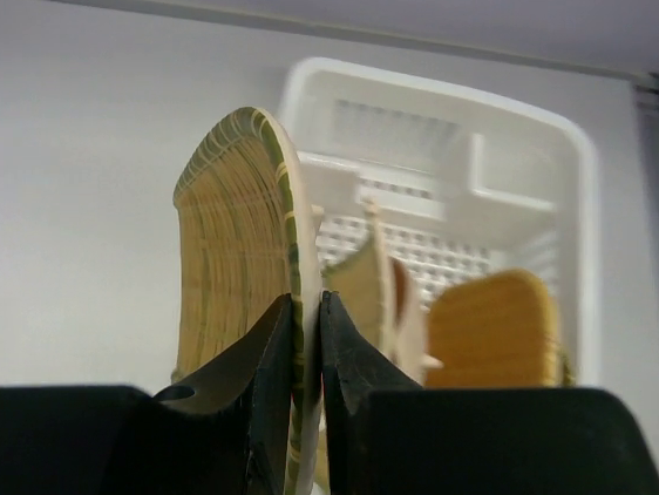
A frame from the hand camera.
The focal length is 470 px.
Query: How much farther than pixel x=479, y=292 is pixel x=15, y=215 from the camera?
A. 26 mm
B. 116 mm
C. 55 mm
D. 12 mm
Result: B
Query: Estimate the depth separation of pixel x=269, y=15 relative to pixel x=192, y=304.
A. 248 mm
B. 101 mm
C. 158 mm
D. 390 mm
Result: D
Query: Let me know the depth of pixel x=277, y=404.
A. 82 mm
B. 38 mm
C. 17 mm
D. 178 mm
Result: A
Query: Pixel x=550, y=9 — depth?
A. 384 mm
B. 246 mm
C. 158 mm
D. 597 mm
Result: D
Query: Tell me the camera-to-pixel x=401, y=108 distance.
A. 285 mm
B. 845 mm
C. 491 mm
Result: C
